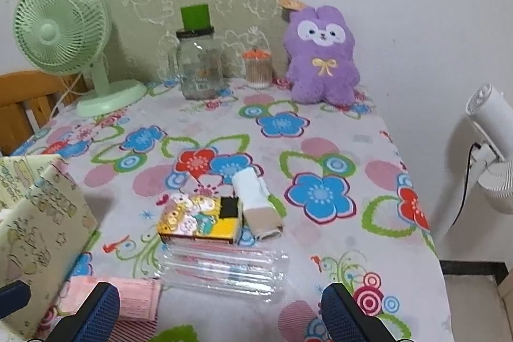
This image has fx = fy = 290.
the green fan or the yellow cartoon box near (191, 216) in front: The yellow cartoon box.
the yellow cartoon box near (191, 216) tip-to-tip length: 7.5cm.
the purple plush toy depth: 44.0cm.
